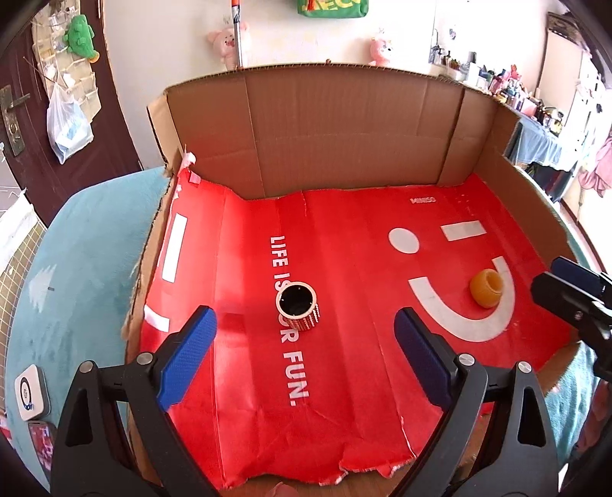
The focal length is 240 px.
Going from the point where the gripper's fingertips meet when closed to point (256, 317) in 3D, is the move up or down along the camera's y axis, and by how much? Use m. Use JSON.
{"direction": "down", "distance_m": 0.020}

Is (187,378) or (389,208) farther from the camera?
(389,208)

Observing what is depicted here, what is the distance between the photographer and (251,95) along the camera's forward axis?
0.161 meters

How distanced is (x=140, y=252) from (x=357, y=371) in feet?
0.768

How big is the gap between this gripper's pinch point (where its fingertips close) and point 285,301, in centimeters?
2.0

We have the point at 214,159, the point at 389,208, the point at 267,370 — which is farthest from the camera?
the point at 389,208

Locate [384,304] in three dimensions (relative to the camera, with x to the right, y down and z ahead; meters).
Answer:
(0.062, 0.046, 0.171)

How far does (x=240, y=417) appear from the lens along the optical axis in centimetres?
11.6

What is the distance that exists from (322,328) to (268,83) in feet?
0.629

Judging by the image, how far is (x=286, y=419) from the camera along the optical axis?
0.398ft

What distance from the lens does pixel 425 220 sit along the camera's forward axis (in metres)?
0.232

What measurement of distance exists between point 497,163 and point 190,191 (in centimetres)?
34.6

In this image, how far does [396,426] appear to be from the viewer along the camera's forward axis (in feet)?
0.370

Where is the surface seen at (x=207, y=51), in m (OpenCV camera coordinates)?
(-0.462, -0.918, 0.771)

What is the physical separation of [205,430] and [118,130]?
4.585ft

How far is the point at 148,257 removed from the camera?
123 mm

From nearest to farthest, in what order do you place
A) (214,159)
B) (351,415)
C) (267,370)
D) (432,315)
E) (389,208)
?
1. (351,415)
2. (267,370)
3. (432,315)
4. (214,159)
5. (389,208)

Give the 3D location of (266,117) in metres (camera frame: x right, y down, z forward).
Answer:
(-0.032, -0.108, 0.178)

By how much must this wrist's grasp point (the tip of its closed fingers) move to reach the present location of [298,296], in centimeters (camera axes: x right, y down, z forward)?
(-0.3, -0.2, 1.8)

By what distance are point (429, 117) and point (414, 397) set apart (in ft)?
0.819

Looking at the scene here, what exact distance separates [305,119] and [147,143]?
1.366 m

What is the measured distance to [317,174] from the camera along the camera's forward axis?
0.770 feet

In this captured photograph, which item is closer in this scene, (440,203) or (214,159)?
(214,159)

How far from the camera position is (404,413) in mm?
118

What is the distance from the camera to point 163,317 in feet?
0.413

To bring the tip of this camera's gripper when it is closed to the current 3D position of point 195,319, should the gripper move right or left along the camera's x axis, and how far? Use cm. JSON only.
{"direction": "left", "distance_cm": 4.9}

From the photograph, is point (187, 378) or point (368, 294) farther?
point (368, 294)
